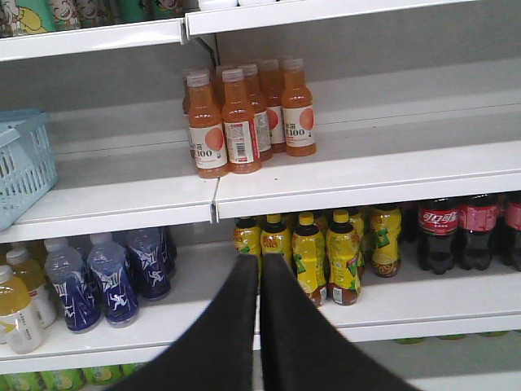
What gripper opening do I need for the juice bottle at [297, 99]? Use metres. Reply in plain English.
To grasp the juice bottle at [297, 99], the gripper must open about 0.061 metres.
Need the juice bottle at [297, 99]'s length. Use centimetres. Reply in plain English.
The physical length of the juice bottle at [297, 99] comes to roughly 19.4 centimetres.
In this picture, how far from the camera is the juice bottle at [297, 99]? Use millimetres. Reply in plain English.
The juice bottle at [297, 99] appears at a camera distance of 814 millimetres.
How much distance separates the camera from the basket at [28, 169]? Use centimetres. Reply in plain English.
The range from the camera to the basket at [28, 169] is 74.6 centimetres.
